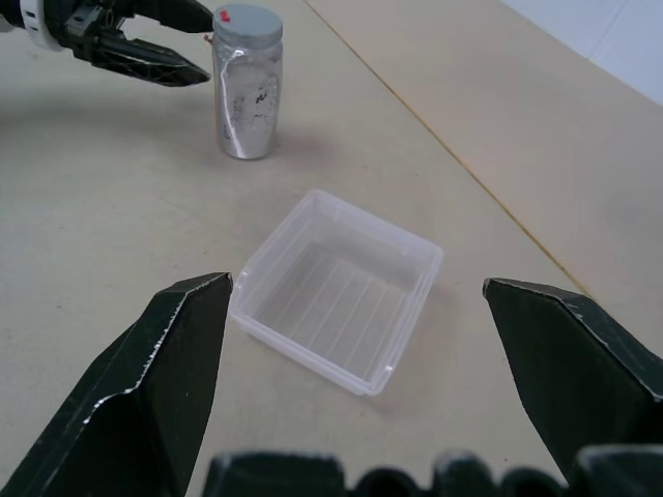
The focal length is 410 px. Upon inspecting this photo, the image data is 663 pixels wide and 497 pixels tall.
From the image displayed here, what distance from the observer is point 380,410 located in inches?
9.62

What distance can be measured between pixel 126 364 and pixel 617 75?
73.1 cm

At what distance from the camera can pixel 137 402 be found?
0.192ft

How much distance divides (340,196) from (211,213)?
10.9cm

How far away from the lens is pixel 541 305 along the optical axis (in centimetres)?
7.9

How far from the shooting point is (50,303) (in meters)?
0.25

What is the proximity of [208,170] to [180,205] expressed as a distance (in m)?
0.05

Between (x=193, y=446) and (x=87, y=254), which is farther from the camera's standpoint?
(x=87, y=254)

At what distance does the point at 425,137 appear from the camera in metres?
0.43

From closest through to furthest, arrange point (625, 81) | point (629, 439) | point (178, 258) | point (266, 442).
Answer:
point (629, 439) < point (266, 442) < point (178, 258) < point (625, 81)

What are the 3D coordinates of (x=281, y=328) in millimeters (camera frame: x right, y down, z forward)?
(-30, 53, 267)

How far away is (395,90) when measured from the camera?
0.48 metres

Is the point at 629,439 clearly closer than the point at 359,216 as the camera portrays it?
Yes

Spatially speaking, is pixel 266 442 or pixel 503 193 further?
pixel 503 193

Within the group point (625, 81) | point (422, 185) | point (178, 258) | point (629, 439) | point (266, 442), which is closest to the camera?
point (629, 439)

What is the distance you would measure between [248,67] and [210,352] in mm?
261

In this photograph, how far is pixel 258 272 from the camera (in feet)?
0.91

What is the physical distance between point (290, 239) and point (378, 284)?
7.3 centimetres

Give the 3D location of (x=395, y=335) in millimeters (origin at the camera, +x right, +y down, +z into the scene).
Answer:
(44, 56, 263)

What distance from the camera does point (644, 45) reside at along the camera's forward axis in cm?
54.0

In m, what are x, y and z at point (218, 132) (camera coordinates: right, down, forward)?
(-0.092, -0.099, 0.345)

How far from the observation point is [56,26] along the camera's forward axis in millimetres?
299

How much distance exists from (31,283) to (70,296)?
0.03 meters
